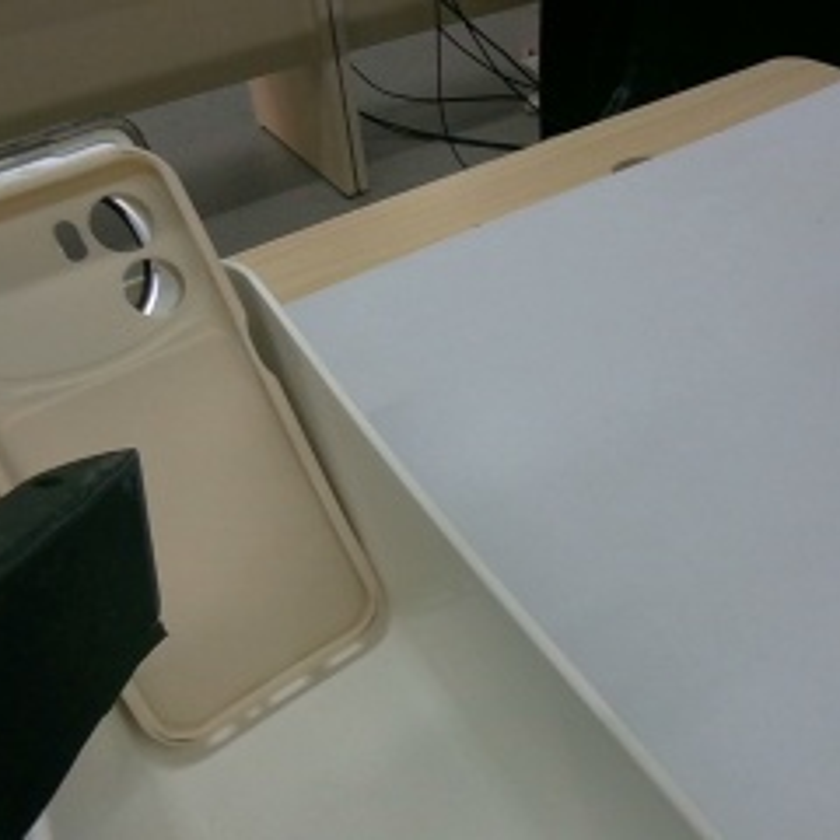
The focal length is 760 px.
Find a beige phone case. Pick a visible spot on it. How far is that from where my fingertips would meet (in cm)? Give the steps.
Where the fingertips would meet: at (525, 471), depth ≈ 11.4 cm
Beige phone case: at (57, 281), depth ≈ 22.2 cm
Ahead = object depth - fingertip depth = 22.2 - 11.4 = 10.8 cm
Right of the fingertips ≈ -12.8 cm
Down from the fingertips ≈ -4.8 cm
Total distance = sqrt(ahead^2 + right^2 + down^2) = sqrt(10.8^2 + (-12.8)^2 + (-4.8)^2) = 17.4 cm
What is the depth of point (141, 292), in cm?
23.6
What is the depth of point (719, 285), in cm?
39.2
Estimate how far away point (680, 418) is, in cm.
32.5
